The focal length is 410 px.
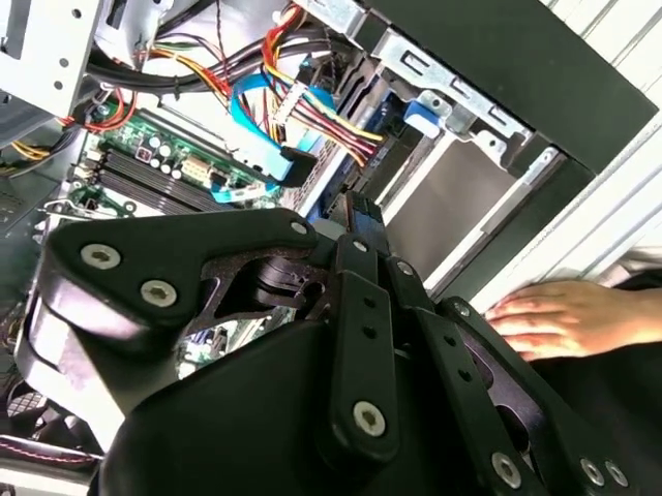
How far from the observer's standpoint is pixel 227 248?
0.091 metres

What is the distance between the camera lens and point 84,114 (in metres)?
0.281

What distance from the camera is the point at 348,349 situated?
7.6 cm

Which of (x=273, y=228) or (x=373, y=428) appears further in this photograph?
(x=273, y=228)

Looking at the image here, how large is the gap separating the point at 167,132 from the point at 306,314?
0.274m

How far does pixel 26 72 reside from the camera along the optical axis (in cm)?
16.5

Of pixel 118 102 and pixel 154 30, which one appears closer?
pixel 154 30

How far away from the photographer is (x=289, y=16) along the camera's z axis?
226mm

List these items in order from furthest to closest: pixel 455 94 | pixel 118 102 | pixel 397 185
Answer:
pixel 118 102 > pixel 397 185 > pixel 455 94

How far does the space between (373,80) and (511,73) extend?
0.081m

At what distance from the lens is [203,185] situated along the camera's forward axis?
0.352 m

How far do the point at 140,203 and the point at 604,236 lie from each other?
0.467m

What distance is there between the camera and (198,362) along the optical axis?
480mm

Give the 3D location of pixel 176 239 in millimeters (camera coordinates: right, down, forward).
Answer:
(-32, -1, 85)

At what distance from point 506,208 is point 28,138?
364 mm

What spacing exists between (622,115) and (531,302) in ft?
0.999

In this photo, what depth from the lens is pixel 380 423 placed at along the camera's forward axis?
65 millimetres

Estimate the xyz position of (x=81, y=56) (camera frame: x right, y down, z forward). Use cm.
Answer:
(-10.0, -7.7, 16.3)

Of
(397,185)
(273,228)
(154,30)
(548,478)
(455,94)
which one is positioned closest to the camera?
(548,478)

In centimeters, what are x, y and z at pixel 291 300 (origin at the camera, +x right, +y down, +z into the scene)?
(-1.1, 1.5, 11.5)

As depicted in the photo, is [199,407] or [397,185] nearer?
[199,407]

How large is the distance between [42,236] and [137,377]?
1.145 feet

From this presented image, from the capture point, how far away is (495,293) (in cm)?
46.9
